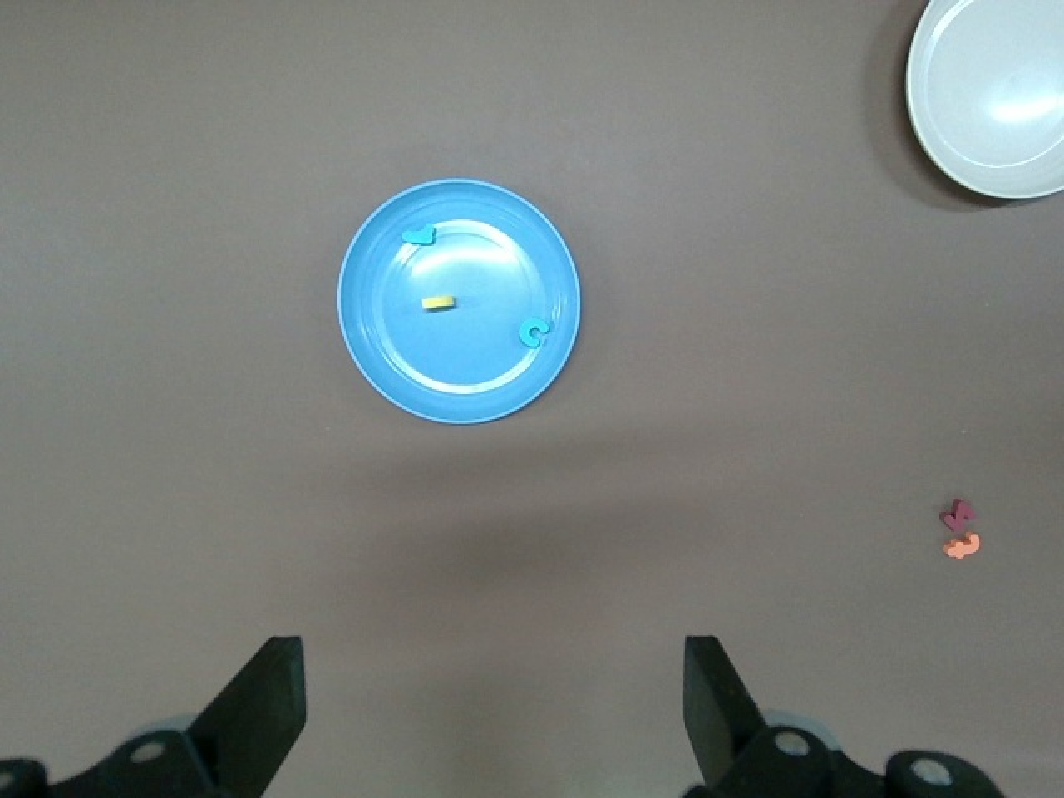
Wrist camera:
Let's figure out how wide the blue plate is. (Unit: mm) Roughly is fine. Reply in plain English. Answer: I'd put it at 196 millimetres.
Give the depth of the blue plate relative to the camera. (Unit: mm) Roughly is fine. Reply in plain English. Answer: Around 539 millimetres.
